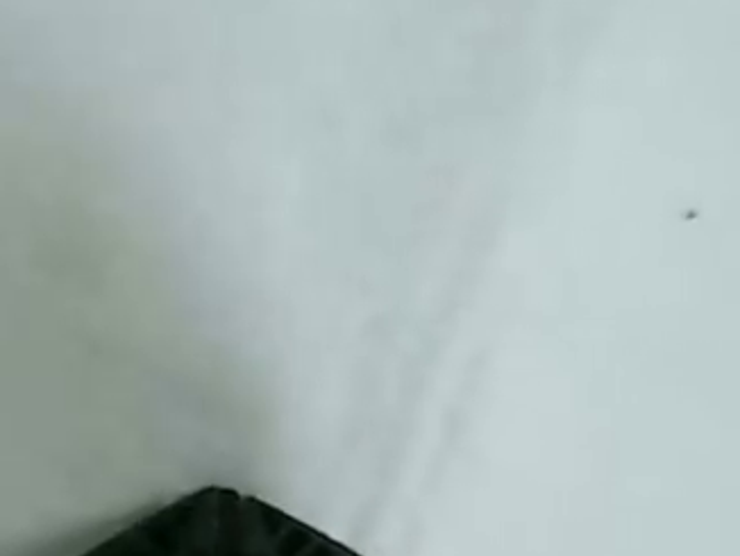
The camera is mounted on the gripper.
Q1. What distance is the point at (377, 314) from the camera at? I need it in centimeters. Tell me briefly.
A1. Estimated at 13.1 cm.

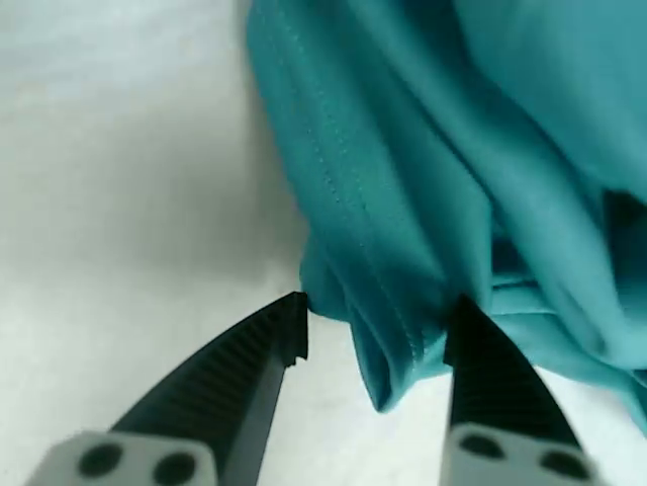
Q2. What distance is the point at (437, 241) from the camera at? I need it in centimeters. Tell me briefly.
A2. Estimated at 12.8 cm.

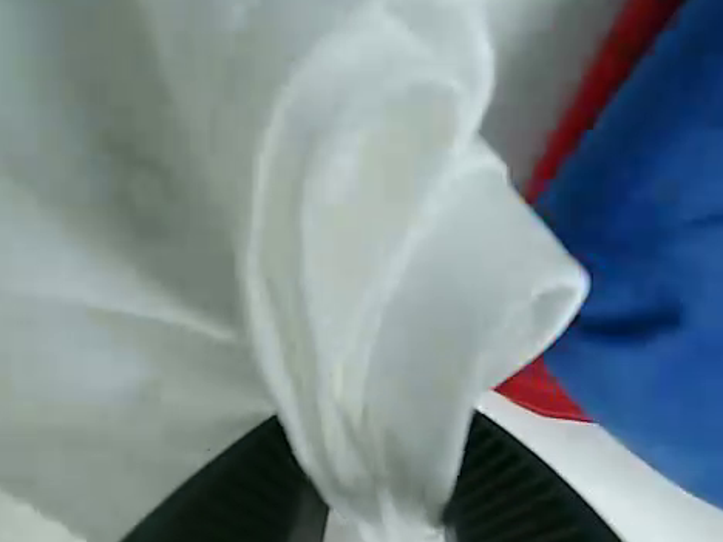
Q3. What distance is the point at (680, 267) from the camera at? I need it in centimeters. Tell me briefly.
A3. Estimated at 11.5 cm.

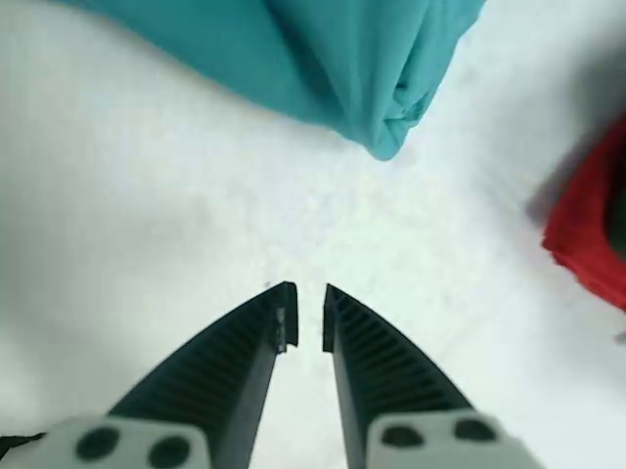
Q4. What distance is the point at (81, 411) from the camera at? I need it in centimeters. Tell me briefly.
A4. Estimated at 22.6 cm.

